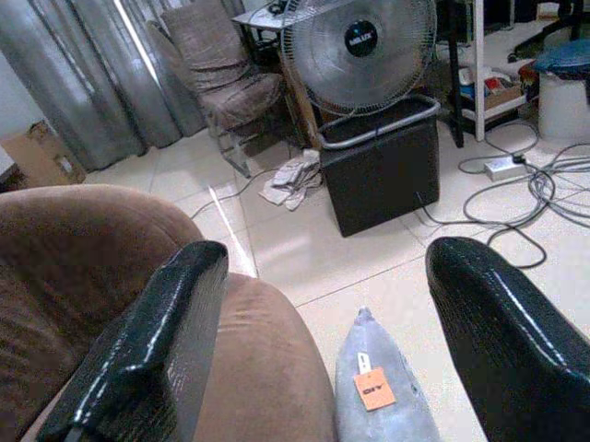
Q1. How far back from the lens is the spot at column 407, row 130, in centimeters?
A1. about 117.4 cm

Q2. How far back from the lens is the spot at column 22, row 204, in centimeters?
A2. about 67.2 cm

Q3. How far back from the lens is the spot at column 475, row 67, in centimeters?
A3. about 142.1 cm

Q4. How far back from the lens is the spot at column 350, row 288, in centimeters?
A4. about 113.8 cm

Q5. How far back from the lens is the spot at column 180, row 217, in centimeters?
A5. about 74.2 cm

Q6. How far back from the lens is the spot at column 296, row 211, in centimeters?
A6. about 156.0 cm

